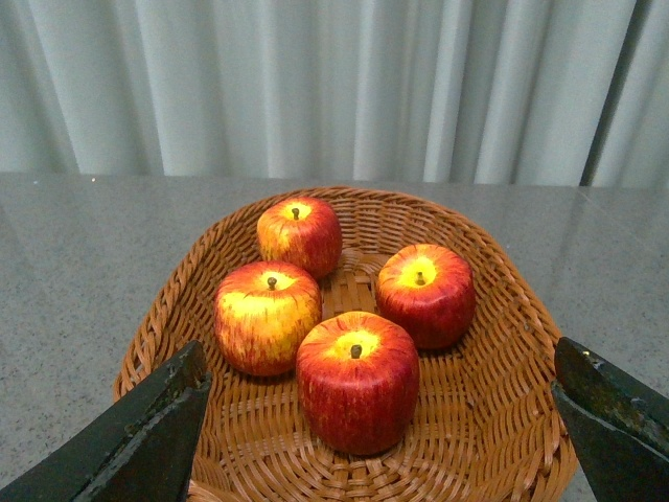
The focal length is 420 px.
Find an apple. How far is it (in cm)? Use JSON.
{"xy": [356, 366], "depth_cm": 20.3}
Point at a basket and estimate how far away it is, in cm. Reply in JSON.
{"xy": [486, 438], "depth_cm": 22.8}
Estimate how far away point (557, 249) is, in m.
0.46
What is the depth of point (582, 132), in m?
0.59
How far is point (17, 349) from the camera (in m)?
0.31
